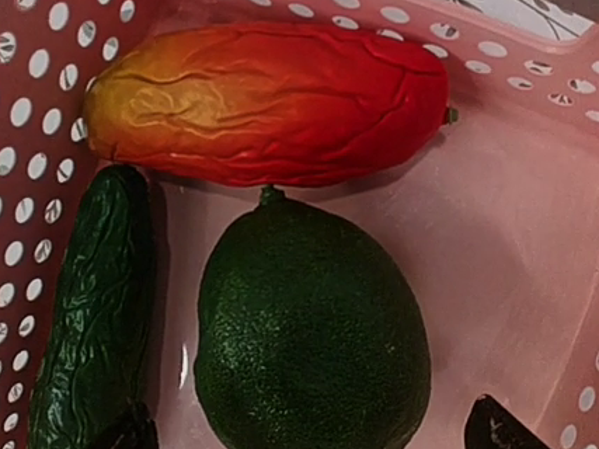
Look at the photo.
Prompt: Suppose a gust pushed the long green cucumber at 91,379 leftward in the camera's view. Would that bring it nearer to the red-orange pepper at 263,103 side to side?
Response: no

Prompt: If the red-orange pepper at 263,103 tows the long green cucumber behind it, which way is the pair heading in the image, left or right?
Response: right

